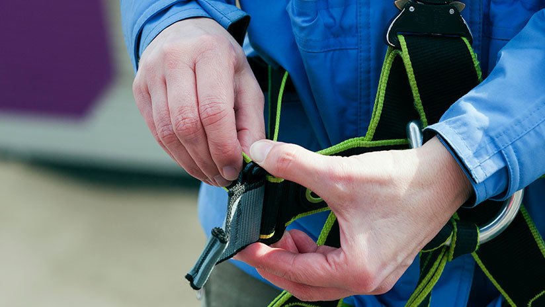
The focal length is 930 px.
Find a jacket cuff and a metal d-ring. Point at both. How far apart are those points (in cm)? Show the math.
Jacket cuff: pixel (474, 158), depth ≈ 65.9 cm
Metal d-ring: pixel (501, 216), depth ≈ 72.5 cm
Offset across the image ≈ 5.7 cm
Depth offset = 72.5 - 65.9 = 6.6 cm
Distance = √(offset across the image² + depth offset²) = √(5.7² + 6.6²) = 8.7 cm
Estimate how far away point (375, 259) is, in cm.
66.0
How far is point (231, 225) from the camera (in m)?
0.679
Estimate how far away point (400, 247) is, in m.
0.667
